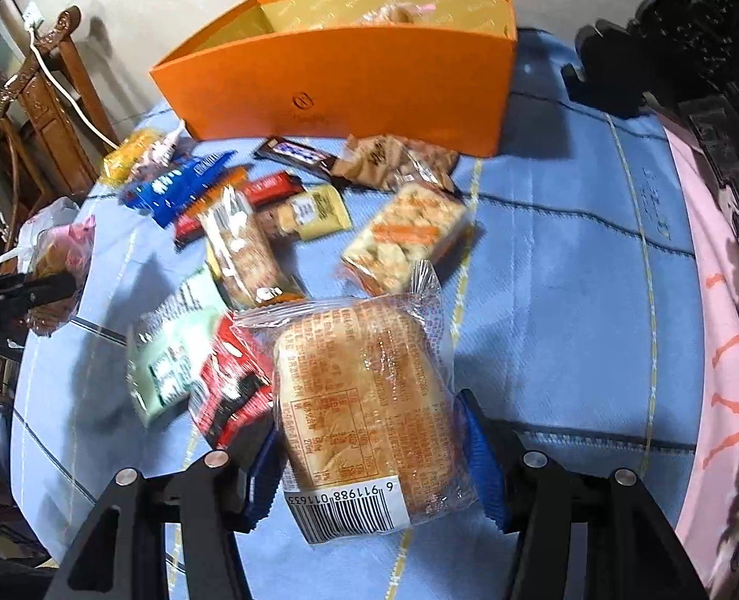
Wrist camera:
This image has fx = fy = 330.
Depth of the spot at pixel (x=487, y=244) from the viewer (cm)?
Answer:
About 21.5 cm from the camera.
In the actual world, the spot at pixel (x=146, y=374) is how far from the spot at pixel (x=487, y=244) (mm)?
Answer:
It's about 260 mm.
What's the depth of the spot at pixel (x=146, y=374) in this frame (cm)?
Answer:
Somewhere near 19.2 cm.
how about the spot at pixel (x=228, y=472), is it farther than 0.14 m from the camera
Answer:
No
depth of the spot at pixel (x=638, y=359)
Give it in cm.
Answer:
It's 16.8 cm away.
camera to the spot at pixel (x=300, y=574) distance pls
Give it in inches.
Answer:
5.8 in or so.
